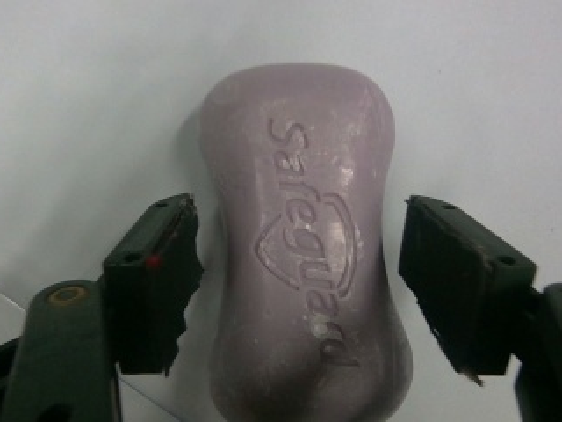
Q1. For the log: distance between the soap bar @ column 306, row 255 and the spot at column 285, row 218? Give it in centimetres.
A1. 1.0 centimetres

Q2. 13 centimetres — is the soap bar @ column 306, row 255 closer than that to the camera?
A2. Yes

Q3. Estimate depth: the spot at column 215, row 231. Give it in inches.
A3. 4.6 inches

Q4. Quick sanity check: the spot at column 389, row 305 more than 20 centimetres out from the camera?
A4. No

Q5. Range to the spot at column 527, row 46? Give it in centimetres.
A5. 12.9 centimetres

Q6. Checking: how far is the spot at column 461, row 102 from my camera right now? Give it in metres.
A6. 0.125 metres

